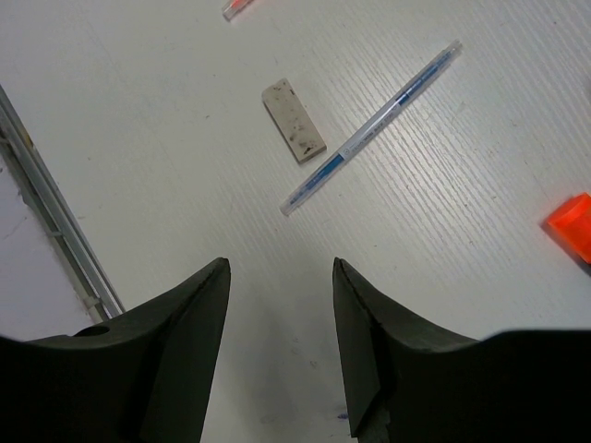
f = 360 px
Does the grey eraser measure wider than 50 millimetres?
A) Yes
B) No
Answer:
B
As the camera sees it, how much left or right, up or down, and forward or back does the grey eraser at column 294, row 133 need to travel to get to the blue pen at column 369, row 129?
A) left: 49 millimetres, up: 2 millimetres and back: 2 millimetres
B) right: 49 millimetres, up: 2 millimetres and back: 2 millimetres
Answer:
B
